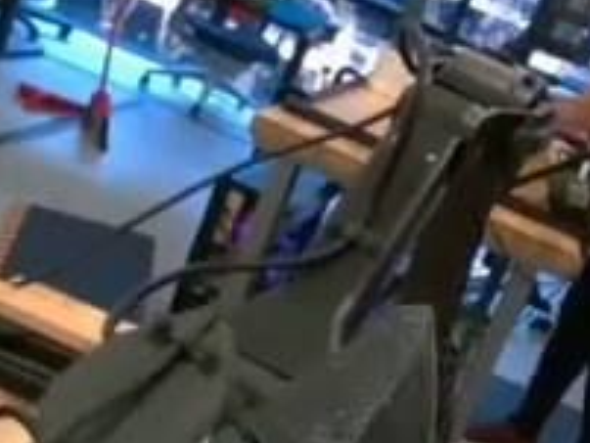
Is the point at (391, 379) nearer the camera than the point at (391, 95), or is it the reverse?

the point at (391, 379)

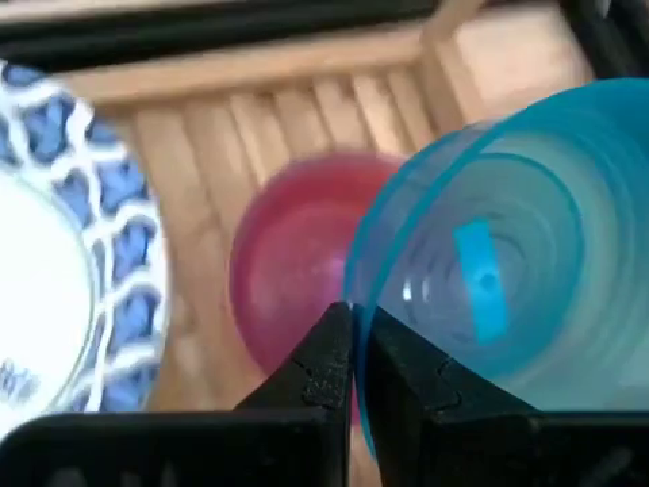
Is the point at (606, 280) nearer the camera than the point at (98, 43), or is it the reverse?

the point at (606, 280)

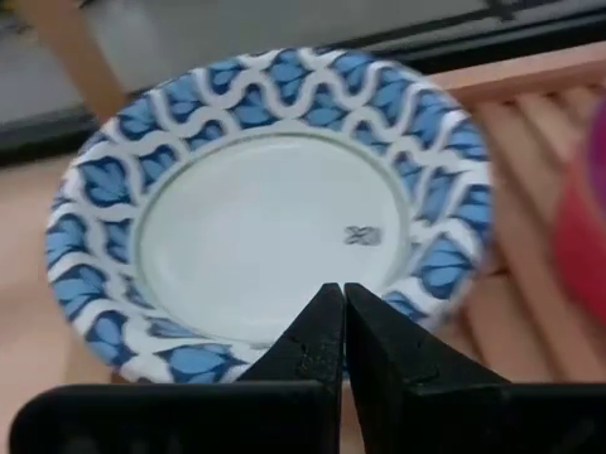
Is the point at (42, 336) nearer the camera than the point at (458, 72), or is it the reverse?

the point at (42, 336)

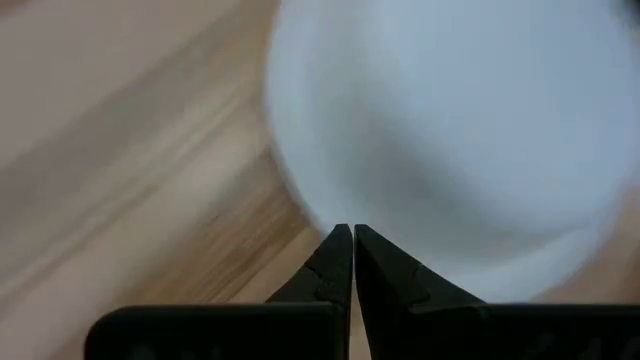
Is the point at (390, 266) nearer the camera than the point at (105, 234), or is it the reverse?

the point at (390, 266)

